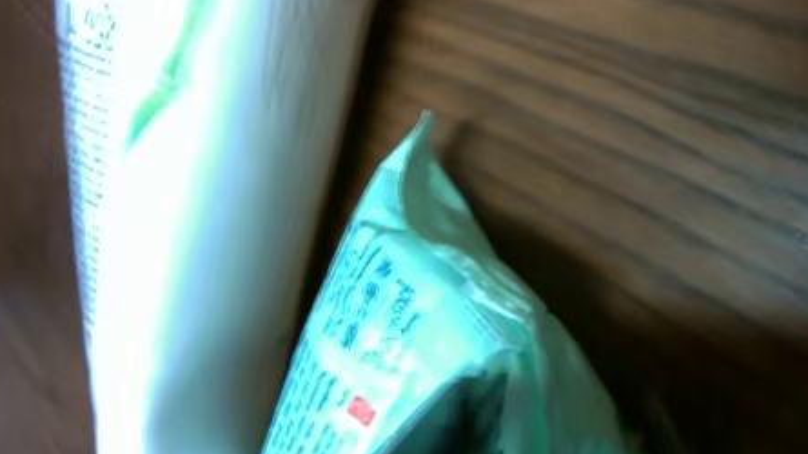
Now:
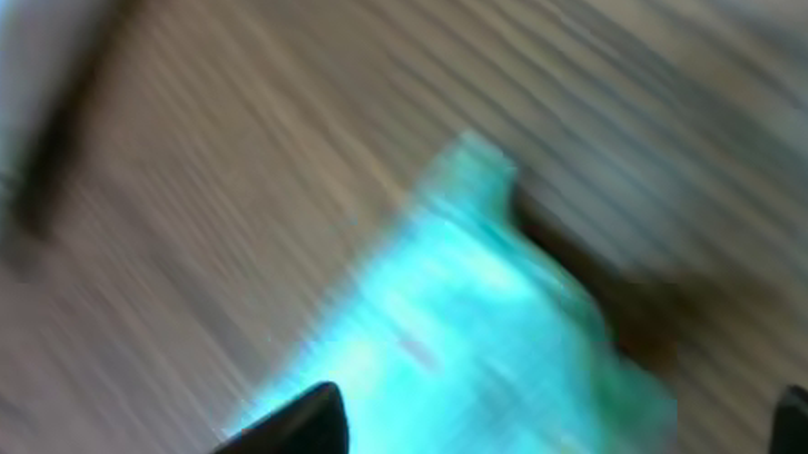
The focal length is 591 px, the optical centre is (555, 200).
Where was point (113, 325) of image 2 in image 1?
out of view
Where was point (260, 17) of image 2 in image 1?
hidden
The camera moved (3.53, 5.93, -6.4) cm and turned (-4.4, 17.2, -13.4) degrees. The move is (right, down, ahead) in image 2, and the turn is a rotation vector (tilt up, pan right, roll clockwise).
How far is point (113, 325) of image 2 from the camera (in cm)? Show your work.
In image 1: out of view, so can't triangulate
Depth ≈ 19.3 cm
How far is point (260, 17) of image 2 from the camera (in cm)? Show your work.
In image 1: hidden, so can't triangulate
Depth ≈ 17.2 cm
